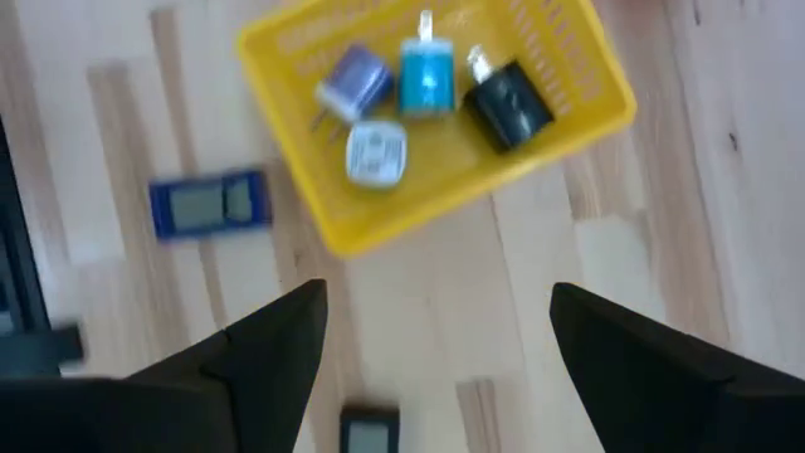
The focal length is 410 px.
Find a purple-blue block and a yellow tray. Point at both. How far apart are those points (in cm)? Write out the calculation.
Purple-blue block: pixel (356, 82), depth ~ 21.2 cm
Yellow tray: pixel (434, 161), depth ~ 23.9 cm
Offset across the image ~ 5.6 cm
Depth offset = 23.9 - 21.2 = 2.7 cm
Straight-line distance = sqrt(offset across the image**2 + depth offset**2) = sqrt(5.6**2 + 2.7**2) = 6.2 cm
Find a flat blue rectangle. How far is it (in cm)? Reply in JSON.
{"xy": [211, 200], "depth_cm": 23.5}
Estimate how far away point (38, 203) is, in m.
0.245
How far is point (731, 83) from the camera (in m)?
0.239
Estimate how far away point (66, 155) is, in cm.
24.4
